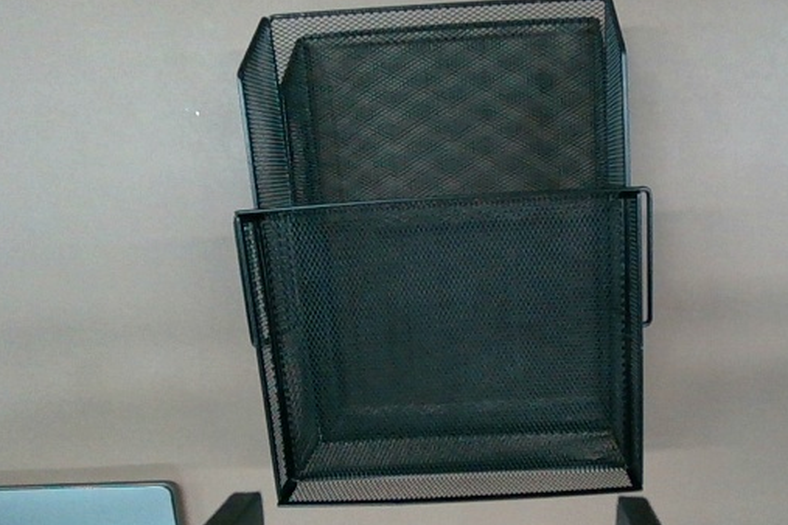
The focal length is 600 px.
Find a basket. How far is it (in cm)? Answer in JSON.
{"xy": [448, 340], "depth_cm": 52.9}
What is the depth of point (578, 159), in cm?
50.2
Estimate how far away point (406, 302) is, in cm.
52.4
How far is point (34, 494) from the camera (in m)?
0.568
